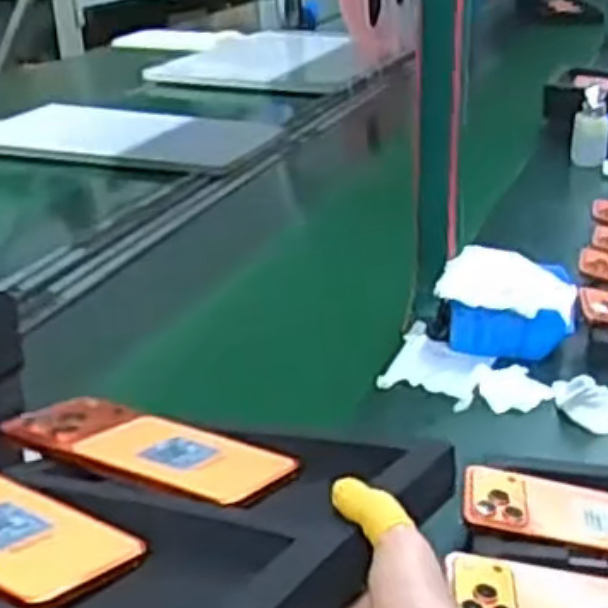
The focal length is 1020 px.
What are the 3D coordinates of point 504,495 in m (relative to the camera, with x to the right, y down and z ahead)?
(0.151, 0.144, 0.750)

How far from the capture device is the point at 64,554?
1.586 ft

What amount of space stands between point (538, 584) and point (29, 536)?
0.360 m

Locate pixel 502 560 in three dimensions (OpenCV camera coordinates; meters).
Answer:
(0.139, 0.179, 0.693)

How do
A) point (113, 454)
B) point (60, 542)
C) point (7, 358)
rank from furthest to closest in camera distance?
point (7, 358) > point (113, 454) > point (60, 542)

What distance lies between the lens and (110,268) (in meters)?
1.328

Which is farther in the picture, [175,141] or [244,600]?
[175,141]

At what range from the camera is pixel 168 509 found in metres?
0.530

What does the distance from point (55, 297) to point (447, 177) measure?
478 mm

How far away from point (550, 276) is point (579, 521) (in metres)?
0.352

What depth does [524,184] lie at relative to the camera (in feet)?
5.328

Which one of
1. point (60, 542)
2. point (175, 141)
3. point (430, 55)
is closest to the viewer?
point (60, 542)

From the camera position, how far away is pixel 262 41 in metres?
2.813

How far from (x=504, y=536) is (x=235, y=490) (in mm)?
266

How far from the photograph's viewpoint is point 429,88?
1039 mm

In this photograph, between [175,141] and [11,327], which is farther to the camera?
[175,141]

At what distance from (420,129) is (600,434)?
37.0 cm

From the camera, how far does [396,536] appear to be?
45.4 cm

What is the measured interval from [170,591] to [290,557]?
5.2cm

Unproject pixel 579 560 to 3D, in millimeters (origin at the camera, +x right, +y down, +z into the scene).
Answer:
(199, 185, 710)

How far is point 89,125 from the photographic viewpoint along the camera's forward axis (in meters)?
2.016

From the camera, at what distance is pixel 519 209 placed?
1546mm
